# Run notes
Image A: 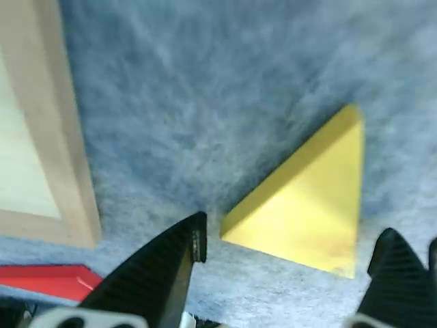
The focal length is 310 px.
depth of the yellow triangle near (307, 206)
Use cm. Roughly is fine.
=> About 9 cm
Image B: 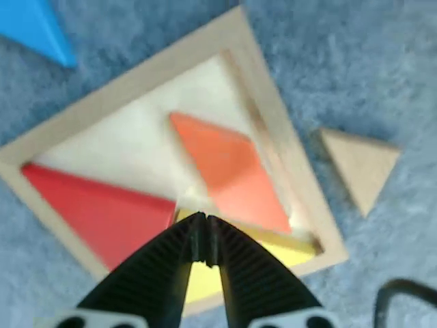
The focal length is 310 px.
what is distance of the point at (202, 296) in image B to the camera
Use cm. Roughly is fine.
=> About 16 cm
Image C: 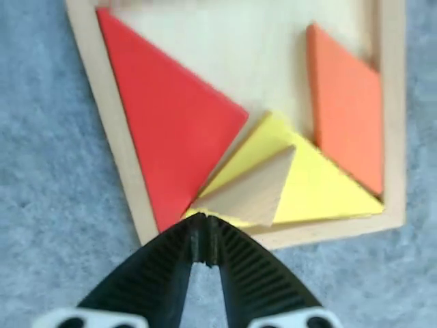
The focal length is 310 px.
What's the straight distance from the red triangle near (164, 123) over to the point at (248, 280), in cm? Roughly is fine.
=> About 7 cm
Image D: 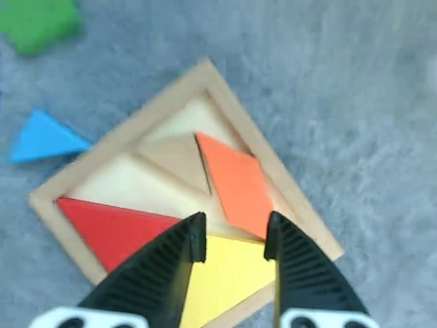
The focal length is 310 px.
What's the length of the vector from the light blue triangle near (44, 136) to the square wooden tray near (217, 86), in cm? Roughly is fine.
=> About 9 cm
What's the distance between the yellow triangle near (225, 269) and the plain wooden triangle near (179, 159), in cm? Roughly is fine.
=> About 6 cm
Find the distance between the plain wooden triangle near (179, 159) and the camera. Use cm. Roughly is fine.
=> About 16 cm
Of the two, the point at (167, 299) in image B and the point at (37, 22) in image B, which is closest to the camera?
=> The point at (167, 299) in image B
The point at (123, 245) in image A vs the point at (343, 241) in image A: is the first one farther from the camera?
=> Yep
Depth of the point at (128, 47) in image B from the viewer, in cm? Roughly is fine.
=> About 12 cm
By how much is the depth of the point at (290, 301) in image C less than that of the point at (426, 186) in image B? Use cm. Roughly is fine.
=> 6 cm
